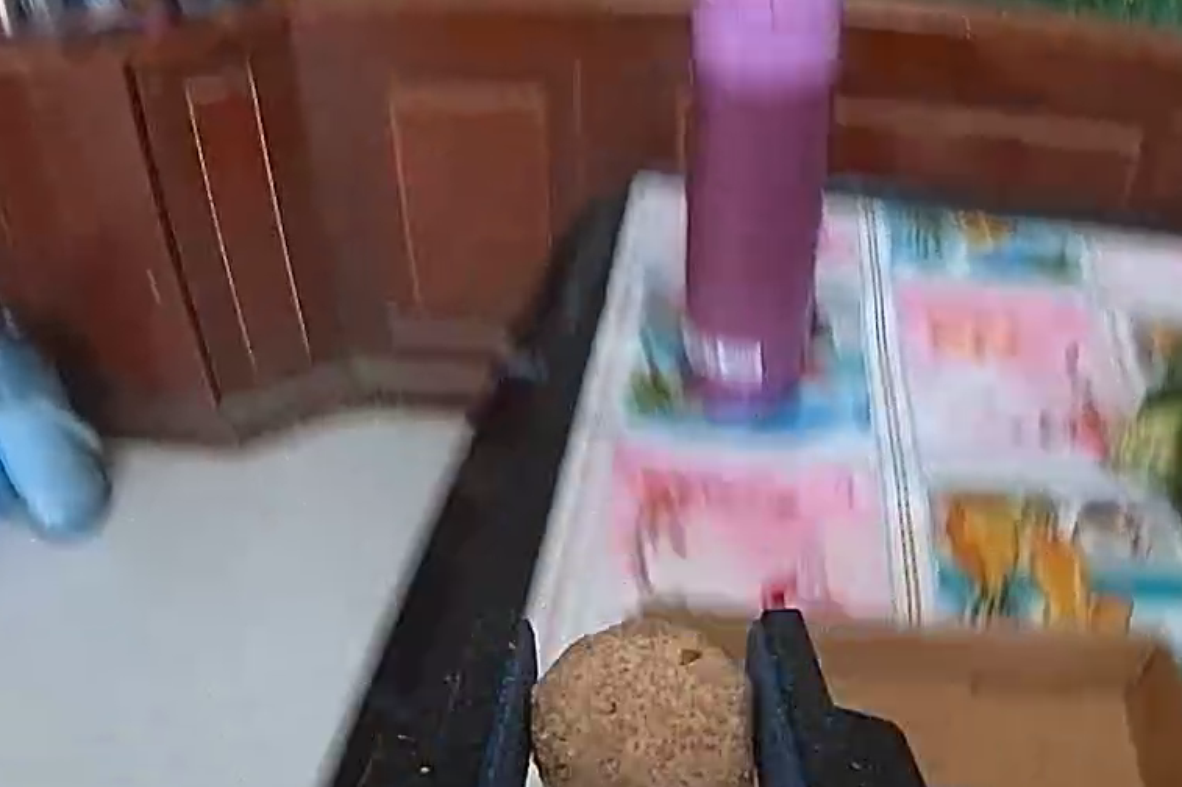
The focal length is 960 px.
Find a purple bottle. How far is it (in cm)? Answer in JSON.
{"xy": [761, 164], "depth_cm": 40.1}
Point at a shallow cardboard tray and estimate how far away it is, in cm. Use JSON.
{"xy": [1039, 742], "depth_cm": 31.6}
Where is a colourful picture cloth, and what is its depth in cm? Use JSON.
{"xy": [1039, 367], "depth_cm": 50.2}
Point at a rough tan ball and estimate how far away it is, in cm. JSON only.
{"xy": [644, 753], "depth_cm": 10.3}
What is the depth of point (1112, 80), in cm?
116.5
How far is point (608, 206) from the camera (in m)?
0.625
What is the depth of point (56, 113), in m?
1.172
